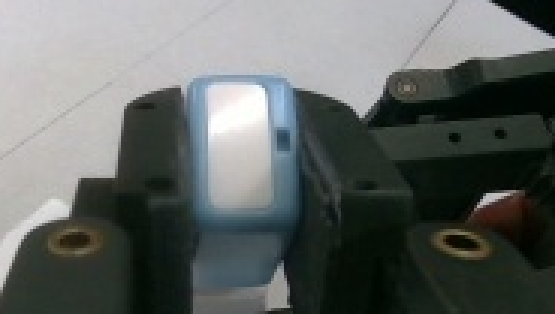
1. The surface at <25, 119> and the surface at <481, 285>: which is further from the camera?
surface at <25, 119>
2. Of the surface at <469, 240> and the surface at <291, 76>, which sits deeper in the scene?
surface at <291, 76>
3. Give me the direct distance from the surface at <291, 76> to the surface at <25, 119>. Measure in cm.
13.6
